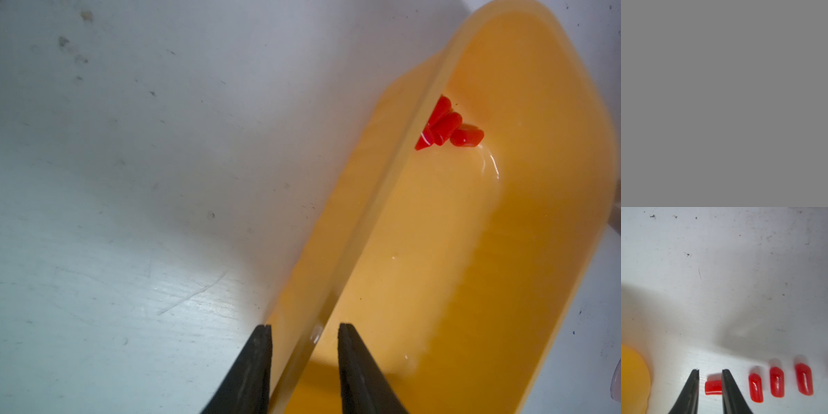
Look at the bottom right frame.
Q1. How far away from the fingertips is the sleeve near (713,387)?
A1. Looks like 36 millimetres.

